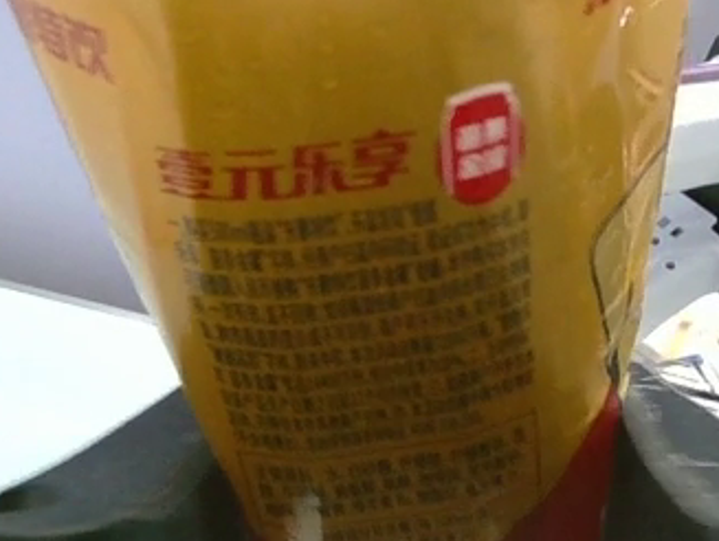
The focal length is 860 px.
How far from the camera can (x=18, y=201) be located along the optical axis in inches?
28.77

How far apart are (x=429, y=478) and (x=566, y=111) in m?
0.042

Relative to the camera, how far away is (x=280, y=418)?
8.4 cm

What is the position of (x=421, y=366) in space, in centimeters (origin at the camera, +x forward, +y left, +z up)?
(7.9, -0.6, -0.9)

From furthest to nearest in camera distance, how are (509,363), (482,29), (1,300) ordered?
(1,300) → (509,363) → (482,29)

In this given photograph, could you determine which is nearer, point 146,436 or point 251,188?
point 251,188

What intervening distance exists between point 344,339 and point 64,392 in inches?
22.89

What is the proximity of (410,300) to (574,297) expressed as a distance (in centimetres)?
1.7

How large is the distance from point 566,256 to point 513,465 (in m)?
0.027

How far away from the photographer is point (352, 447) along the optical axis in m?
0.086

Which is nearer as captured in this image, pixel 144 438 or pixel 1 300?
pixel 144 438

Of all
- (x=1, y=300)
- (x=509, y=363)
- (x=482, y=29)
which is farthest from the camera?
(x=1, y=300)

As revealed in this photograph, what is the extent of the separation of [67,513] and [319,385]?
2.3cm

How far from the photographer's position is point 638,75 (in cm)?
6.9

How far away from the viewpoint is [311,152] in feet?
0.212

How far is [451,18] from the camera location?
59mm

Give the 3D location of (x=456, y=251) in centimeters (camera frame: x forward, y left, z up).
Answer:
(7.1, -0.8, 0.2)

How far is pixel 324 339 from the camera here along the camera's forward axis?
0.076 m

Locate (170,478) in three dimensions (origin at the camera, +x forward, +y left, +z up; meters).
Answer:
(0.084, 0.018, -0.020)

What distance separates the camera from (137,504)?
0.246ft

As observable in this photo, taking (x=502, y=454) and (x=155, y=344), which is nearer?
(x=502, y=454)

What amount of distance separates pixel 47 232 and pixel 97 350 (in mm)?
140

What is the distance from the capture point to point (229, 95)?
0.204ft
